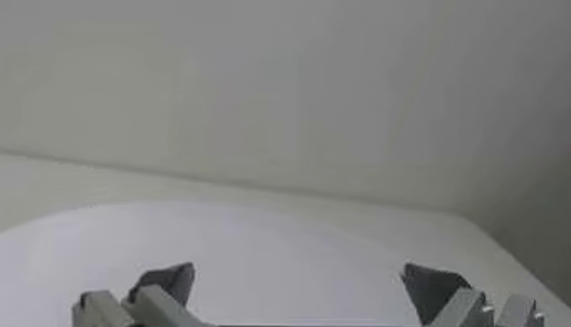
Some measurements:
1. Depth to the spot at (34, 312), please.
Its depth is about 30.8 cm.
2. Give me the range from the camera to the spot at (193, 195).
It's about 58.6 cm away.
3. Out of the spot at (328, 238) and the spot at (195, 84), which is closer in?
I'd say the spot at (328, 238).
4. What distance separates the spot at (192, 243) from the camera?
Maybe 42.9 cm.
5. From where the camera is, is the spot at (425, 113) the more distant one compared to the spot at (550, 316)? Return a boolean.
True
